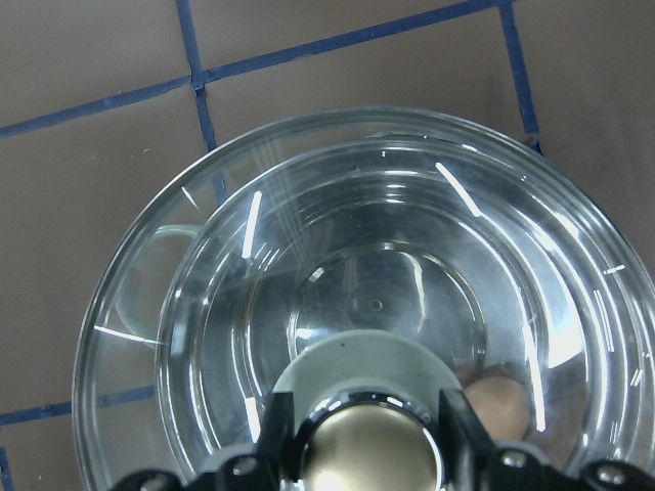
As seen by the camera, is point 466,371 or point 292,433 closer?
point 292,433

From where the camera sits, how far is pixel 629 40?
34.1 cm

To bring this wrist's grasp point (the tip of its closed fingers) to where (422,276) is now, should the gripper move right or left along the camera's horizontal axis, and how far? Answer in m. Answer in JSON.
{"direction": "right", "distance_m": 0.037}

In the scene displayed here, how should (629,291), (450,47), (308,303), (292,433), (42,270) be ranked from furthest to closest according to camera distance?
(42,270), (450,47), (308,303), (629,291), (292,433)

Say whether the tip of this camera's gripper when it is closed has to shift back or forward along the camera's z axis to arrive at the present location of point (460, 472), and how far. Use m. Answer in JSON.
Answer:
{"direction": "back", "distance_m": 0.032}

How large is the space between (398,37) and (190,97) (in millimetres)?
169

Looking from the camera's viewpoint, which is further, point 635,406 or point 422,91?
point 422,91

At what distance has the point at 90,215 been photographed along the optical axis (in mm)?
390

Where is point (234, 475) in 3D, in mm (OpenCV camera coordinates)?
(-21, 52, 107)

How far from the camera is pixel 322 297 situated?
0.829ft

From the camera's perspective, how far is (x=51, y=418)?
1.305 ft

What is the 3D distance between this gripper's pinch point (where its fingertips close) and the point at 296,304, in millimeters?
100

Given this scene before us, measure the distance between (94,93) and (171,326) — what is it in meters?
0.258

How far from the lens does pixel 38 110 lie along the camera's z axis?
0.394m

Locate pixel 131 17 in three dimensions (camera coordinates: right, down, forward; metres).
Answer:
(-0.160, -0.184, 0.384)

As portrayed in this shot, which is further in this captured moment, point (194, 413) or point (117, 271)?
point (194, 413)

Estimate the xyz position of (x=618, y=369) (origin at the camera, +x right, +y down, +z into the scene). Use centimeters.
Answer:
(12.4, 5.3, 20.3)

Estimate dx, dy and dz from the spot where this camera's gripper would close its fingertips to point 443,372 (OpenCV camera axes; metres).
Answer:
(0.027, -0.014, 0.002)

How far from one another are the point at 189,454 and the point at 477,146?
192 millimetres

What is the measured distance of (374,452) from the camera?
0.446 feet

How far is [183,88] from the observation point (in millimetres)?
380

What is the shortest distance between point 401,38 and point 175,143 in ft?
0.637

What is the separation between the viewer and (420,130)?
0.664 ft

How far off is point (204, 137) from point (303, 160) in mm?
192

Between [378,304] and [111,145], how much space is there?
0.268 meters

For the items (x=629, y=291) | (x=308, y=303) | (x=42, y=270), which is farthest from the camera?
(x=42, y=270)

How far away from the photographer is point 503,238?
0.221m
